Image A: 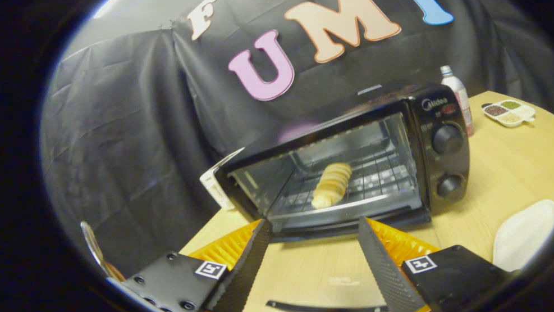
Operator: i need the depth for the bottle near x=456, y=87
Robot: 227 mm.
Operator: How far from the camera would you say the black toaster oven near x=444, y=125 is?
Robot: 125 mm.
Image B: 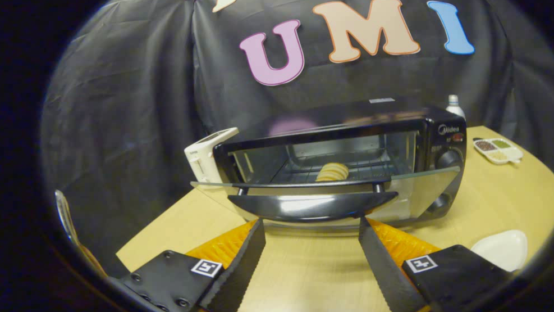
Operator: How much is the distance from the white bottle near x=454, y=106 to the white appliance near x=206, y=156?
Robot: 695 mm.
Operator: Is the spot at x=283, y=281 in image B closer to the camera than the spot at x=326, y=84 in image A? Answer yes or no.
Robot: Yes.
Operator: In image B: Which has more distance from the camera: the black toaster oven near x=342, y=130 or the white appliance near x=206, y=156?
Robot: The white appliance.
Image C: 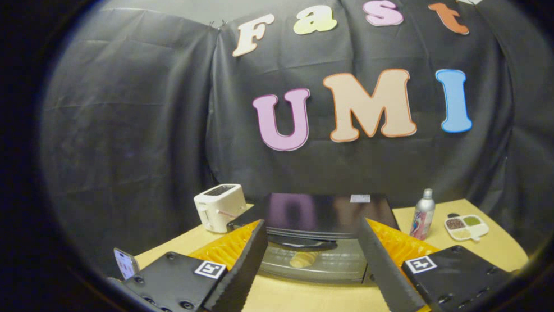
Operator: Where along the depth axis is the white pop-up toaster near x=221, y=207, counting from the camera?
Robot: 630 mm.
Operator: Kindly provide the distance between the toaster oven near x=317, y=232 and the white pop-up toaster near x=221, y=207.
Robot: 442 mm.
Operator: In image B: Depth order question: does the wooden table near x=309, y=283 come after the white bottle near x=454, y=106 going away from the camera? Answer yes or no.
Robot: No.
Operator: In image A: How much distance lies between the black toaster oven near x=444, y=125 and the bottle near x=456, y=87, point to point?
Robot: 277 mm.
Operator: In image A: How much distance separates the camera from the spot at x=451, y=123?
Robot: 120 mm.
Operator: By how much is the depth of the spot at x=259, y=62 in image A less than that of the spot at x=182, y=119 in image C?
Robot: 213 mm.
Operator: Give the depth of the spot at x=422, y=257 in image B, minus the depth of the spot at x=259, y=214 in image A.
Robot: -237 mm.
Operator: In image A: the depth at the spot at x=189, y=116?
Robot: 925 mm.
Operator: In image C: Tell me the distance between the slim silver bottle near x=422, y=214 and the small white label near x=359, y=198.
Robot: 217 mm.
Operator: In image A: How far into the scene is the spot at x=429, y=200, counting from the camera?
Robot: 174 mm.
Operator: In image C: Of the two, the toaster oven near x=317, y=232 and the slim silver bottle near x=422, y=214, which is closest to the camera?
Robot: The toaster oven.
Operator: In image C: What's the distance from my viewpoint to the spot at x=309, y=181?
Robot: 827 mm.
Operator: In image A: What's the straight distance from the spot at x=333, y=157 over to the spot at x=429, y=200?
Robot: 267 mm.
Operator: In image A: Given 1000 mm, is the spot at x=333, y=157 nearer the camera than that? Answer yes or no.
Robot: Yes.
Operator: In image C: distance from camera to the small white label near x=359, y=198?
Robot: 405 mm.
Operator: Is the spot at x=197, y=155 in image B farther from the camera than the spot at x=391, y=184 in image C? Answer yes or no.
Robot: No.
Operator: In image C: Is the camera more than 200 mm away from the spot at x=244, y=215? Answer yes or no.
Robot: Yes.
